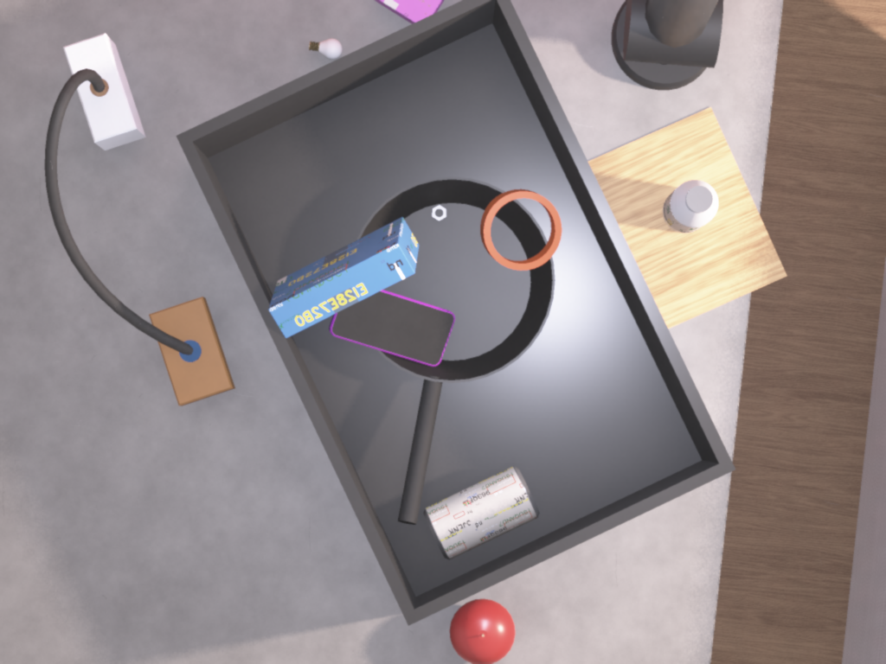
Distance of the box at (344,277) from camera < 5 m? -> Yes
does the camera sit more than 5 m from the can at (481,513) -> No
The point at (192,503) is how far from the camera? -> Around 2.67 m
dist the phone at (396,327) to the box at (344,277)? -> Around 0.16 m
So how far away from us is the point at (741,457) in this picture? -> Around 3.46 m
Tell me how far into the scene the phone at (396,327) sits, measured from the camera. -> Around 2.62 m
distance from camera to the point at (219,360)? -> Around 2.64 m
